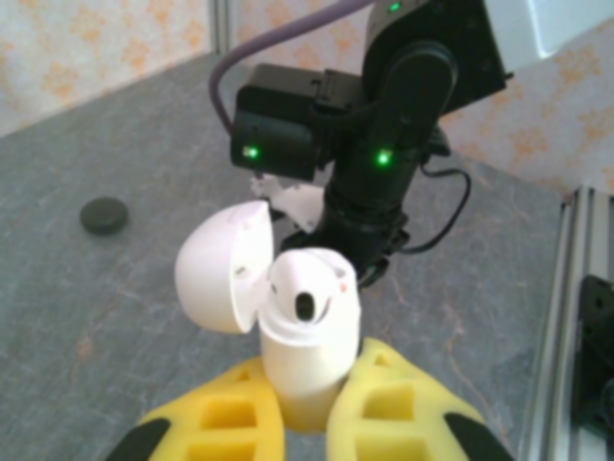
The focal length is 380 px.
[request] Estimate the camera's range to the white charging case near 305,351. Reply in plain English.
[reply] The white charging case near 305,351 lies at roughly 6.8 centimetres from the camera.
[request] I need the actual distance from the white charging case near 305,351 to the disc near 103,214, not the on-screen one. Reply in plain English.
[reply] The direct distance between the white charging case near 305,351 and the disc near 103,214 works out to 41.3 centimetres.
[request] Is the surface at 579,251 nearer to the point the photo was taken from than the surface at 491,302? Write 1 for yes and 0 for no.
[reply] 0
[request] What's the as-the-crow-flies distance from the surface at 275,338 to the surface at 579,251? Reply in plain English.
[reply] Going straight from the surface at 275,338 to the surface at 579,251 covers 56.7 centimetres.
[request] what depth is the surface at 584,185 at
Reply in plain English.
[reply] The surface at 584,185 has a depth from the camera of 60.2 centimetres.
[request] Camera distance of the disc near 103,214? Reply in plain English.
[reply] Seen from the camera, the disc near 103,214 lies at a depth of 41.5 centimetres.
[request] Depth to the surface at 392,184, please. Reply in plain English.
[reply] As far as I can tell, the surface at 392,184 is 24.9 centimetres from the camera.
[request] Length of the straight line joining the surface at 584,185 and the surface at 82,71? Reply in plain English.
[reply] The distance from the surface at 584,185 to the surface at 82,71 is 81.7 centimetres.
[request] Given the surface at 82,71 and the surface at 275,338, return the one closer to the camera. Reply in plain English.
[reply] Looking at the surface at 82,71 and the surface at 275,338, the camera sits closer to the surface at 275,338.
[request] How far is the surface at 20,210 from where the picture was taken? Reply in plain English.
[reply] The camera's distance to the surface at 20,210 comes out to 42.7 centimetres.
